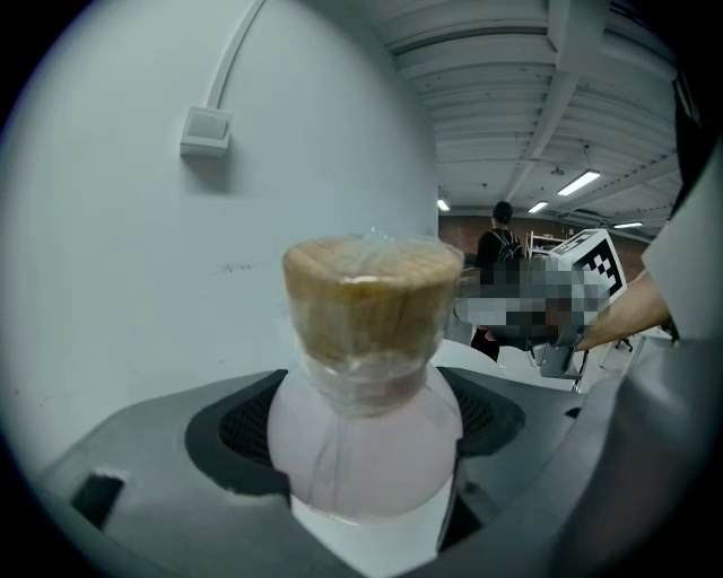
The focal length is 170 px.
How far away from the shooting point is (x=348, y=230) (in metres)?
0.583

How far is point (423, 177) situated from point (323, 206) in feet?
3.814

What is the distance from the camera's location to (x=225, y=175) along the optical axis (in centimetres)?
24.8

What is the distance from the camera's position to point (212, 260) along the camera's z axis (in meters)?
0.266

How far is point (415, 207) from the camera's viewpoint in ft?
3.627

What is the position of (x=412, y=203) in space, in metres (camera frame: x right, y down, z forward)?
(0.347, -0.576, 1.065)

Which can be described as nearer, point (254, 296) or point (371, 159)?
point (254, 296)

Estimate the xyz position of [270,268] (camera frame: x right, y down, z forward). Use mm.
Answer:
(-215, -48, 374)

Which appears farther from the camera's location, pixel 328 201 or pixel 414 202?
pixel 414 202

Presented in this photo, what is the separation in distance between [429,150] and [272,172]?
1.712m

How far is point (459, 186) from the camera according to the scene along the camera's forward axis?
3.470 meters

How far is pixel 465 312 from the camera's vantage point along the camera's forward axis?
18.1 centimetres

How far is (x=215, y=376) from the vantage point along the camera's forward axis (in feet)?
0.918

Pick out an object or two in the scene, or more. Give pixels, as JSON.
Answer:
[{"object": "small bottle", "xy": [368, 441]}]

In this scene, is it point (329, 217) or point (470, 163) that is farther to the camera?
point (470, 163)

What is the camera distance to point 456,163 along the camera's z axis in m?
2.390

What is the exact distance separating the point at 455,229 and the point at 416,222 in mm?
4525

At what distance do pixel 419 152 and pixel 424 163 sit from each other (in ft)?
0.410
